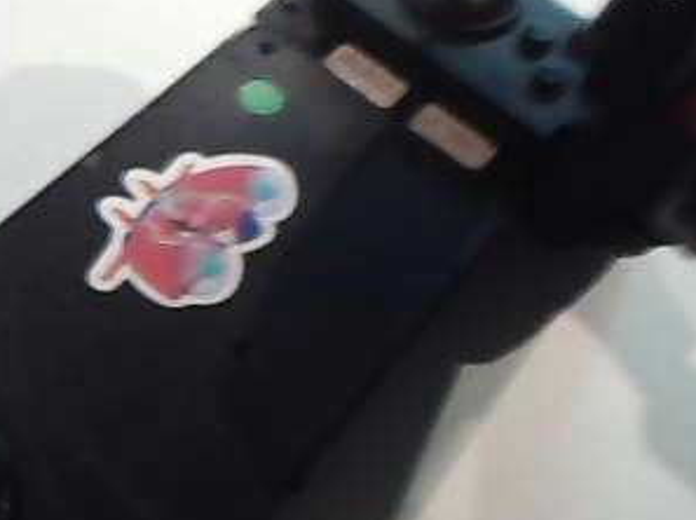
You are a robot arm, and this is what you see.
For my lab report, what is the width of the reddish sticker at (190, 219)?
3.4 cm
